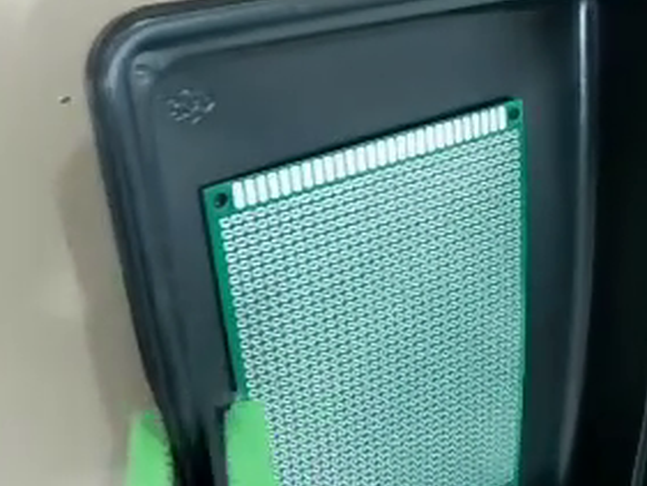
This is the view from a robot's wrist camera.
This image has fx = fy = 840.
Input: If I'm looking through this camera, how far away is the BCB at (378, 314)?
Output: approximately 16.7 centimetres
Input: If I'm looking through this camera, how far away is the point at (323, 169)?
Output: approximately 14.9 centimetres
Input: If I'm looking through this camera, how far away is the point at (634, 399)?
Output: approximately 20.2 centimetres
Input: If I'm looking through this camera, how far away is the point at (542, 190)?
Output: approximately 18.1 centimetres
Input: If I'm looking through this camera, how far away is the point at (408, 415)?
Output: approximately 18.2 centimetres
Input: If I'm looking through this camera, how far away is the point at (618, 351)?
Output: approximately 20.1 centimetres
